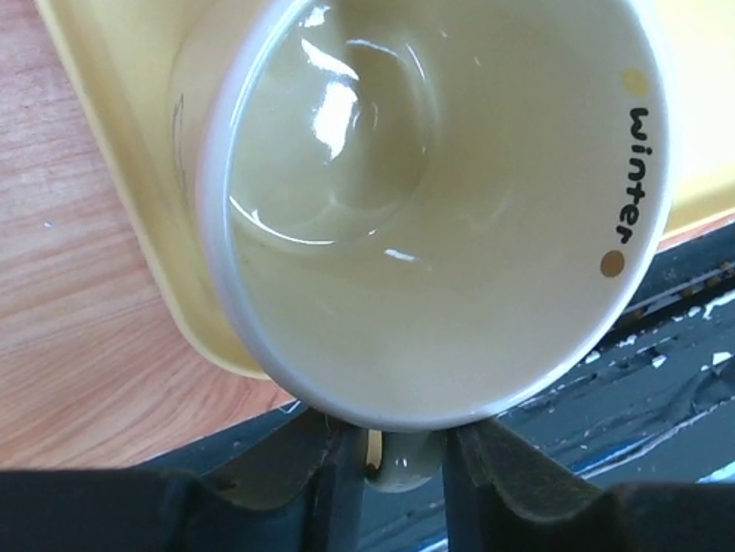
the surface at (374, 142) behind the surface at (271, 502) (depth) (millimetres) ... 101
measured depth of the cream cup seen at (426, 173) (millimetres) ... 166
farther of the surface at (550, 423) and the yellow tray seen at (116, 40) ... surface at (550, 423)
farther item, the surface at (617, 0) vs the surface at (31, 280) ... surface at (31, 280)
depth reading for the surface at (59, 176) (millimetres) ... 156
